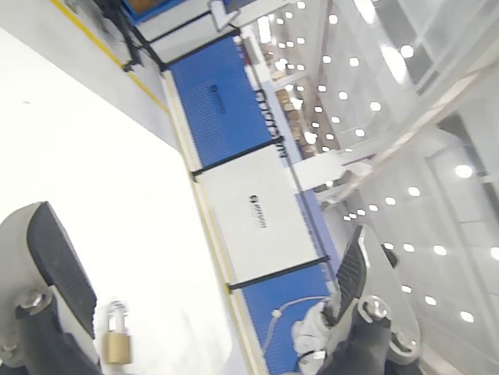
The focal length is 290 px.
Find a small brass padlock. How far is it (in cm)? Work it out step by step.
Position in the image: (116, 338)
Endpoints: (117, 300), (117, 365)
Size in the image = 365 - 300 = 65 px
Actual size ≈ 7.8 cm
Distance from the camera = focal length · actual size / size in the image = 290 · 7.8 / 65 = 34.8 cm
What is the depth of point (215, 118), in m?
3.428
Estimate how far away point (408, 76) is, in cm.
747.2
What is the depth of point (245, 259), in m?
3.275
